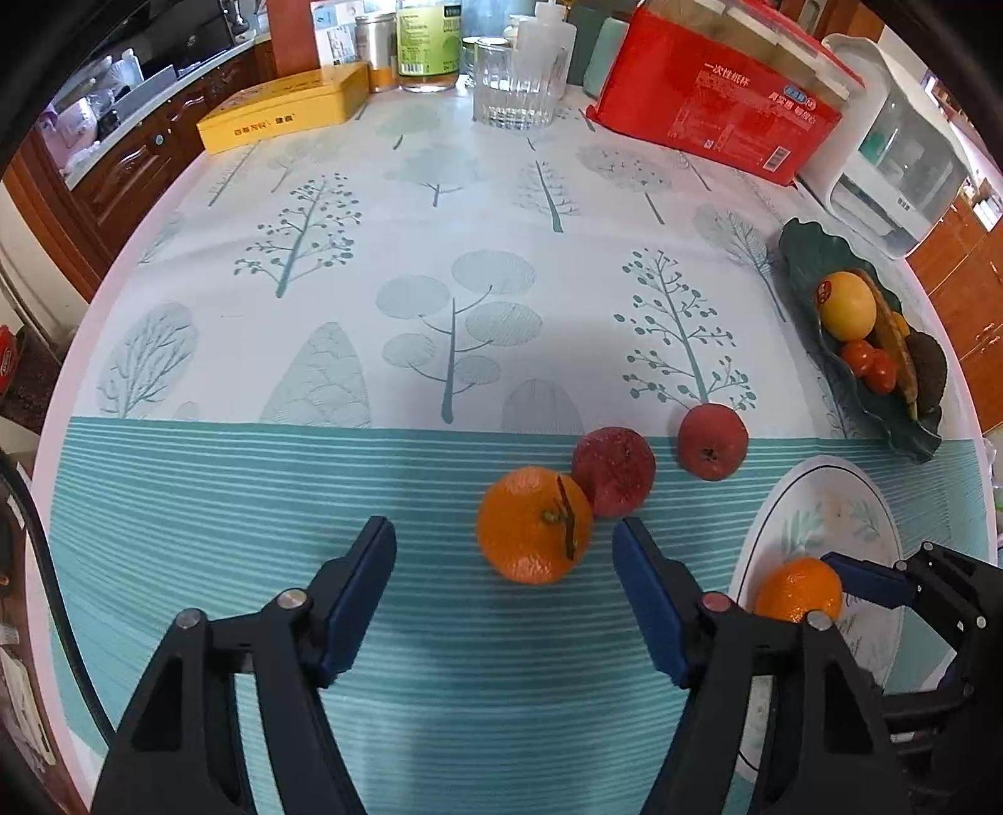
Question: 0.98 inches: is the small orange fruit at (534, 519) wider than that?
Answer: yes

